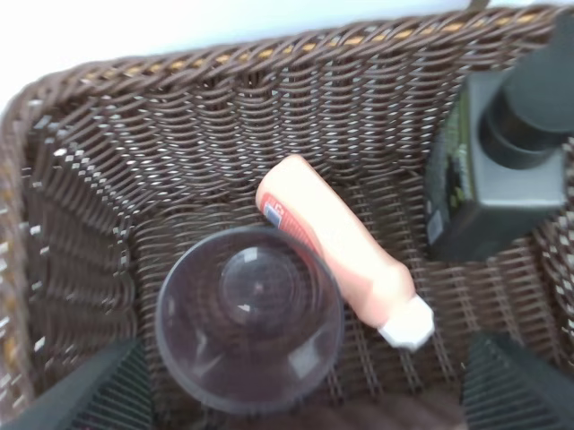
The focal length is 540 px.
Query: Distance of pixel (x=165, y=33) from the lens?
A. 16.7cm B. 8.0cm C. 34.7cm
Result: C. 34.7cm
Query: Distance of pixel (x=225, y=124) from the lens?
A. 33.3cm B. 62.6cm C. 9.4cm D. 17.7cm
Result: A. 33.3cm
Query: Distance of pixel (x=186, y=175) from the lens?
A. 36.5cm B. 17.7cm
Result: A. 36.5cm
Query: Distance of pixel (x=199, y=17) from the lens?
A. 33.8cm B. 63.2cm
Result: A. 33.8cm
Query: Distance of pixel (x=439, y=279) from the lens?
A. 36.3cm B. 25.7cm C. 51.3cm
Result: A. 36.3cm
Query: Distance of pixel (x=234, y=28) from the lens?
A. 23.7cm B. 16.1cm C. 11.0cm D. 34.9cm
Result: D. 34.9cm
